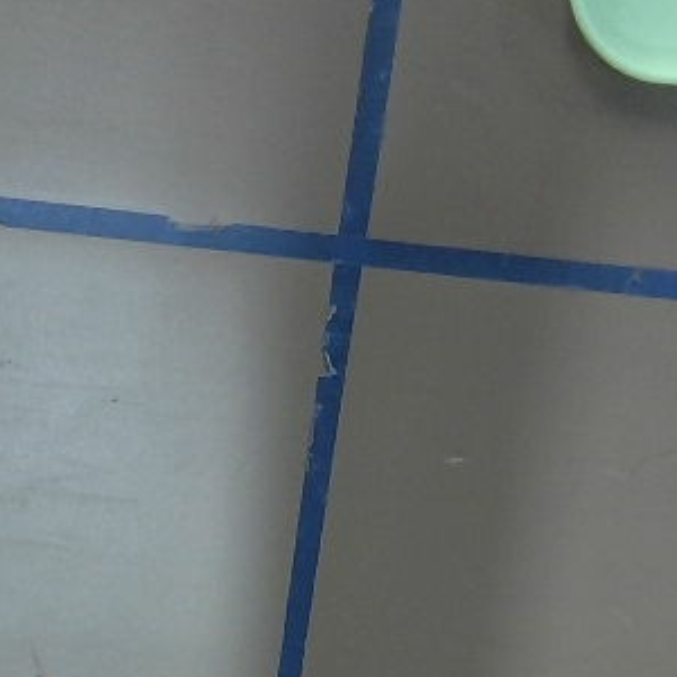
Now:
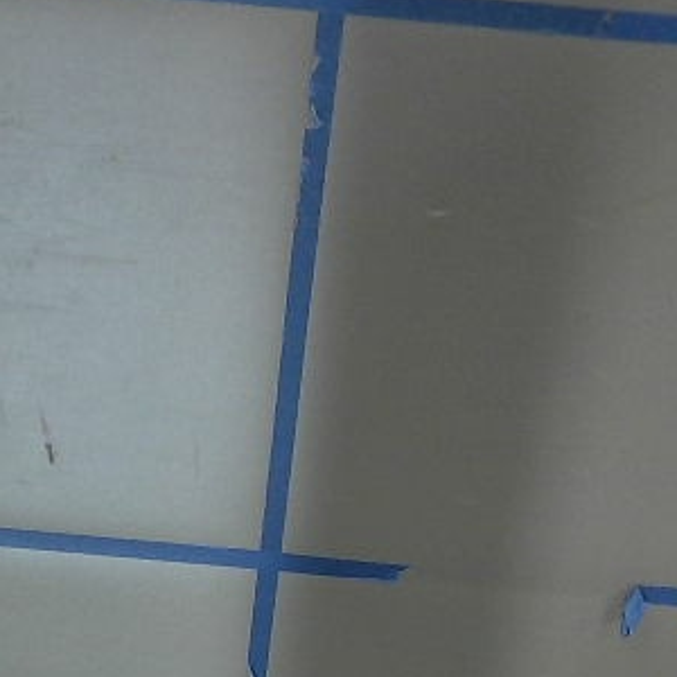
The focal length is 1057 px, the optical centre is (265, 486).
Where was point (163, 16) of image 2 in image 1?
[171, 263]
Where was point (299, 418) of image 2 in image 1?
[305, 656]
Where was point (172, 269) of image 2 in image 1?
[175, 510]
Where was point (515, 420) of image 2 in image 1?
[533, 662]
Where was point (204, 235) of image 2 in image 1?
[209, 477]
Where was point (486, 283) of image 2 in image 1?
[505, 528]
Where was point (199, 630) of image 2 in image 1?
out of view
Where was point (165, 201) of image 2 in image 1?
[169, 444]
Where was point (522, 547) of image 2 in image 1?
out of view
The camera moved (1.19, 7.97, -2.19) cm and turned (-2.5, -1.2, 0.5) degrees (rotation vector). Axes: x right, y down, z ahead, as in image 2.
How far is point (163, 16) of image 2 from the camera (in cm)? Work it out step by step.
Match in image 1: (171, 263)
Lens distortion: small
Corrected for the turn = (171, 263) rotated by (2.5, 1.2, -0.5) degrees = (190, 216)
Shift in y = 216 - 16 = 200 px
Pixels from centre = 216 - 486 = -270 px
Depth = (focal length * move down - pixels from centre * move ahead) / shift = (1057 * 7.97 - (-270) * (-2.19)) / 200 = (8424.29 - 591.3) / 200 = 7832.99 / 200 = 39.2 cm
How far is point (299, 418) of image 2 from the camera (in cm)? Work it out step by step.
Match in image 1: (305, 656)
Lens distortion: small
Corrected for the turn = (305, 656) rotated by (2.5, 1.2, -0.5) degrees = (328, 609)
Shift in y = 609 - 418 = 191 px
Pixels from centre = 609 - 486 = 123 px
Depth = (focal length * move down - pixels from centre * move ahead) / shift = (1057 * 7.97 - 123 * (-2.19)) / 191 = (8424.29 - (-269.37)) / 191 = 8693.66 / 191 = 45.5 cm
